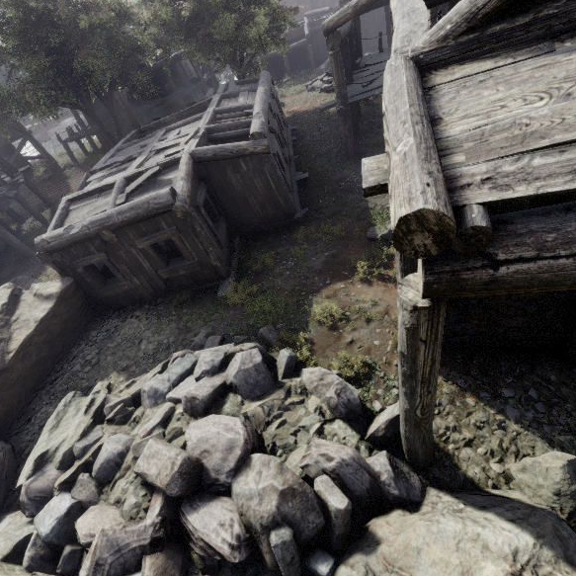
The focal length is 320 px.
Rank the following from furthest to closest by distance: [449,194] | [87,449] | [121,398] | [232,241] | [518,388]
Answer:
[232,241] > [121,398] > [87,449] > [518,388] > [449,194]

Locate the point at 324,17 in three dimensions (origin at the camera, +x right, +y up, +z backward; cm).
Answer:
(331, 2454, -2813)

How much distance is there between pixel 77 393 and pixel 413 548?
7.82 meters

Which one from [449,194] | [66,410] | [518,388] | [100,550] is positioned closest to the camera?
[449,194]

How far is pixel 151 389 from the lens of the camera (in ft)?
21.4

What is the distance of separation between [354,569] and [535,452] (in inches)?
124

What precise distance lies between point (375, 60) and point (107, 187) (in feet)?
43.6

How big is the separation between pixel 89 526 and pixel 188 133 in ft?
36.6

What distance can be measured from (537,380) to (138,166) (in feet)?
38.5

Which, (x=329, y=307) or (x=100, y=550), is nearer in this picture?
(x=100, y=550)

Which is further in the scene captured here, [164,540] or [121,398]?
[121,398]

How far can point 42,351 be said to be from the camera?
28.8 ft

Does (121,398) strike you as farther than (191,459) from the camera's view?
Yes

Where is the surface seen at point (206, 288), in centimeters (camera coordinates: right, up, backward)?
(-252, 1, -982)

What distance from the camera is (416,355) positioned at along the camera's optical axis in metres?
3.13

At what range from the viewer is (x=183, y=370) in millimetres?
6812

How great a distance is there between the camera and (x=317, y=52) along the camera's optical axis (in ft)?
97.5

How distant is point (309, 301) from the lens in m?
8.22

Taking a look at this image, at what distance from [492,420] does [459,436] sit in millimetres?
593

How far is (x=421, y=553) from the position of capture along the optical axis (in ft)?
11.8

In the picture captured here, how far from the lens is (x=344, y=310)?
7.56m

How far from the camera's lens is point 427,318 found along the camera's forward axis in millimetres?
2770

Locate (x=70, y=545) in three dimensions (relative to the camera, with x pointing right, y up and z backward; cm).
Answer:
(-329, -390, -484)
